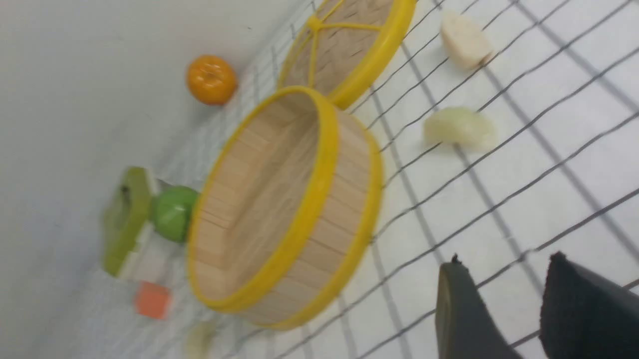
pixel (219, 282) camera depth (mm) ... 461
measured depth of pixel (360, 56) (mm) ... 464
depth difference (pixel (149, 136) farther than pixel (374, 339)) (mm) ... 572
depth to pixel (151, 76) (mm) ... 800
